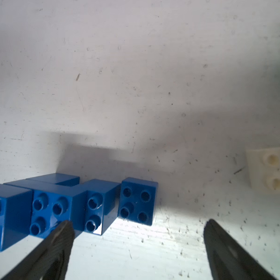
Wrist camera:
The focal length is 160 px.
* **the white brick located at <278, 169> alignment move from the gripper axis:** 10 cm to the right; 2 cm up.
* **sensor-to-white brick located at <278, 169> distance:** 12 cm.
